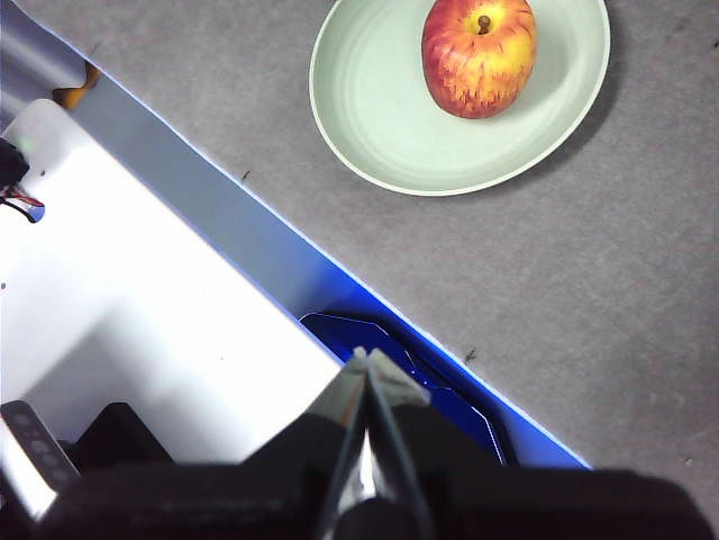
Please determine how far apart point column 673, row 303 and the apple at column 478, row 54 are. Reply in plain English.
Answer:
Approximately 0.180 m.
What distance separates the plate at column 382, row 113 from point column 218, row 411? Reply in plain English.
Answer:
Somewhere around 0.245 m.
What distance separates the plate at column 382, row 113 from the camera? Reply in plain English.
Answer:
The camera is 0.372 m from the plate at column 382, row 113.
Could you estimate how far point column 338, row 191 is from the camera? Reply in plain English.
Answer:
Roughly 0.369 m.
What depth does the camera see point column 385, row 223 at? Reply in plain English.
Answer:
Roughly 0.354 m from the viewpoint.
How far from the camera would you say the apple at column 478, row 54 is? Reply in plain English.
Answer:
It's about 0.287 m away.
